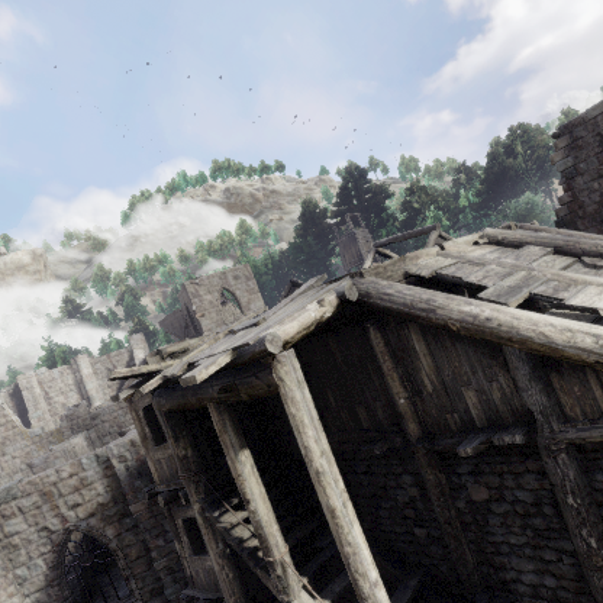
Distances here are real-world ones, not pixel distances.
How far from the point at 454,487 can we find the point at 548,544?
1654 millimetres

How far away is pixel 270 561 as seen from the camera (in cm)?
824

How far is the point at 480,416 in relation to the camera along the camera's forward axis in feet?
23.1

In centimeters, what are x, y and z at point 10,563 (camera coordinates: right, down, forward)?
(-874, 799, 1430)

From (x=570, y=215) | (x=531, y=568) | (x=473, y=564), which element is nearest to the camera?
(x=531, y=568)

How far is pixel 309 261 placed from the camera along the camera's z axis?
69.4 meters

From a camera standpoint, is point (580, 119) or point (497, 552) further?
point (580, 119)

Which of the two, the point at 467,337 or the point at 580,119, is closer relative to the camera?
the point at 467,337

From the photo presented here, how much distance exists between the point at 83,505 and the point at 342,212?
5609 centimetres

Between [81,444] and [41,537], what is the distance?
14.7 m

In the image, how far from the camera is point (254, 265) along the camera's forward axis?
76.2 meters

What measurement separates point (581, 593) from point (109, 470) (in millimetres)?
13807

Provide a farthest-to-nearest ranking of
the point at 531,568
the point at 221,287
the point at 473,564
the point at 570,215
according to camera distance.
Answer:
the point at 221,287 > the point at 570,215 > the point at 473,564 > the point at 531,568

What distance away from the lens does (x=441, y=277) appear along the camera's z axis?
28.5ft

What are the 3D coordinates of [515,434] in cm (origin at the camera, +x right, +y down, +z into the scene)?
(303, 189, 618)

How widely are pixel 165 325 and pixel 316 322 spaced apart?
52.2 meters

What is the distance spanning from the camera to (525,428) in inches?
246

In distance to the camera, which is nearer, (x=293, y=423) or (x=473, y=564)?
(x=293, y=423)

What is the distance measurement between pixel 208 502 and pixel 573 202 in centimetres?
1753

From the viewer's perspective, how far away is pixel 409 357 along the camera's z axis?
781 centimetres

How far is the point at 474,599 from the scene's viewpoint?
7.62 metres

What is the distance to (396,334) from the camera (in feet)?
25.7

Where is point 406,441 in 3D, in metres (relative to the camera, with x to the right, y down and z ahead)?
(1.96, 2.60, 8.23)
